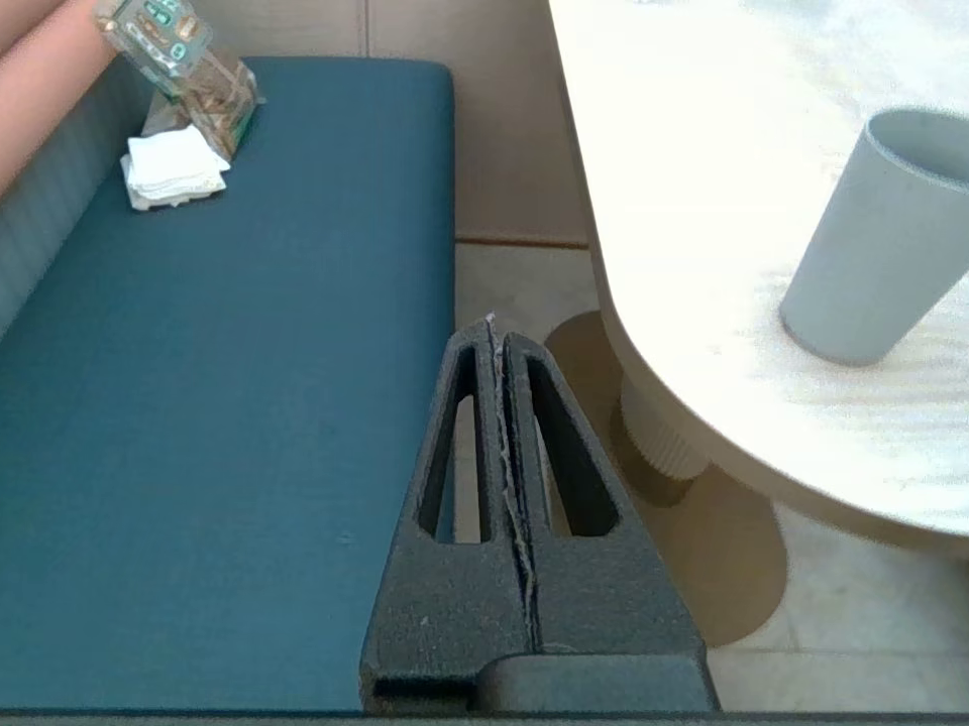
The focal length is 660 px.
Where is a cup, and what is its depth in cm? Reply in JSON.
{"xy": [931, 208], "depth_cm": 28.3}
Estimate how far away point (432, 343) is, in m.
0.815
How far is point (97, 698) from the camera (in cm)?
51.8
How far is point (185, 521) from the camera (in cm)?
62.8
